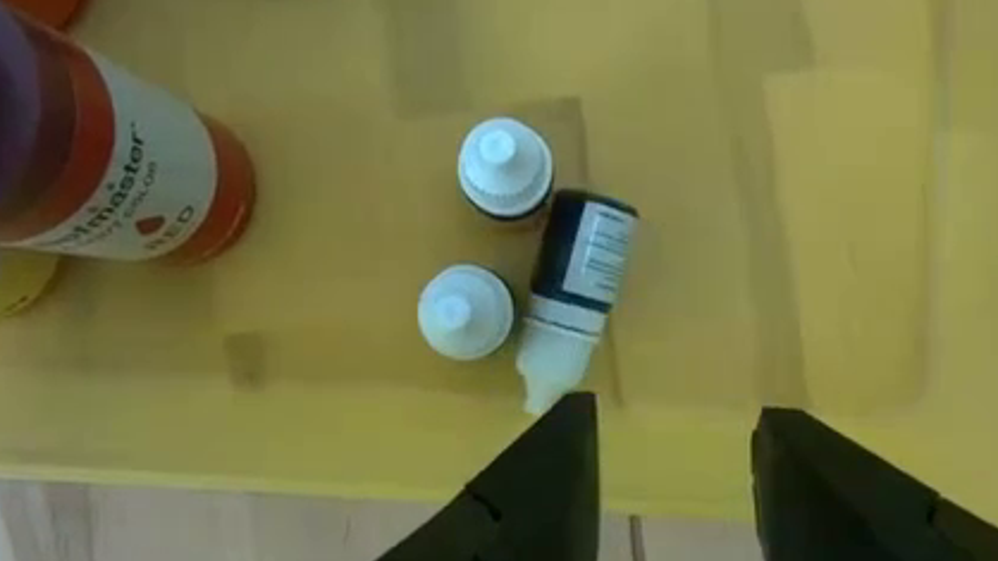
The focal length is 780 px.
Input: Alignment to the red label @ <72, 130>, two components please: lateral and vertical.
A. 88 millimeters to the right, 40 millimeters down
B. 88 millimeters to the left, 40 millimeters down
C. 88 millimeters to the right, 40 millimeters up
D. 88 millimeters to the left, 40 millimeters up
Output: D.
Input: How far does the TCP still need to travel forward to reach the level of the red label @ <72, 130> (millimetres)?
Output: 14 millimeters
